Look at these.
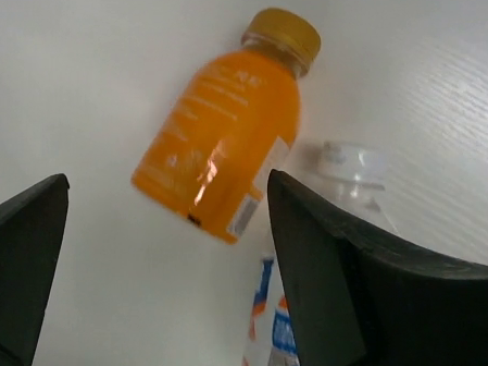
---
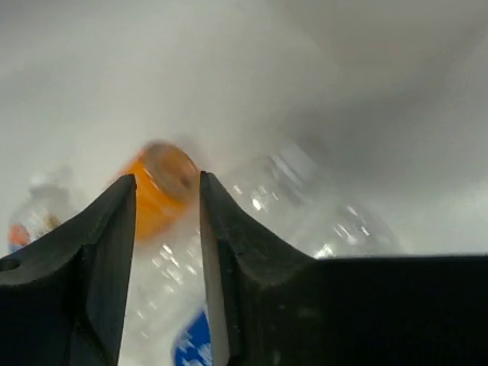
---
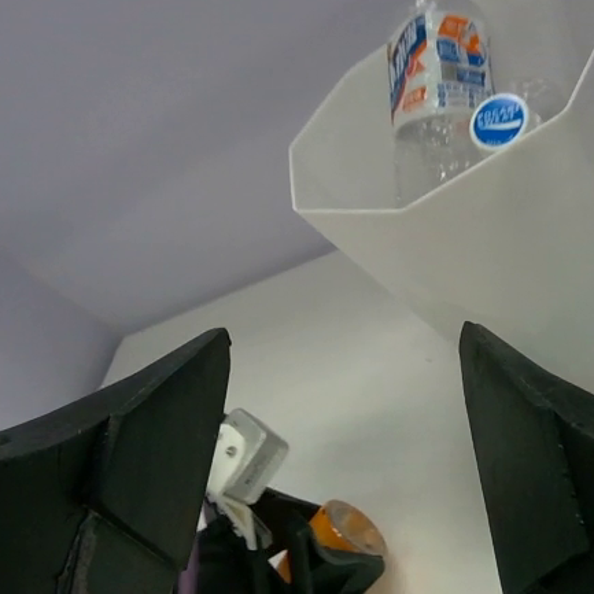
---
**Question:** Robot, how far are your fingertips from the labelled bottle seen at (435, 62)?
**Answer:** Approximately 258 mm

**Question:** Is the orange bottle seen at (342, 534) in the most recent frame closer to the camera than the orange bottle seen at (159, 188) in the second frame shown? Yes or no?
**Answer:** No

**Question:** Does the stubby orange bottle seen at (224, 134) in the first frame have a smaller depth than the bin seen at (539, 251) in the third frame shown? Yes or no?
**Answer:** Yes

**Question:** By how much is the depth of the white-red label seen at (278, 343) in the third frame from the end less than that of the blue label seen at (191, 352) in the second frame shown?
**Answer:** 98 mm

